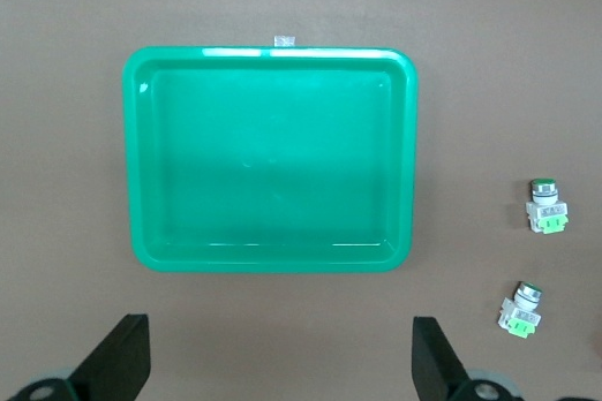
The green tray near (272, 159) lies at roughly 0.543 meters from the camera.
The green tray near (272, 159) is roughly 0.333 meters across.
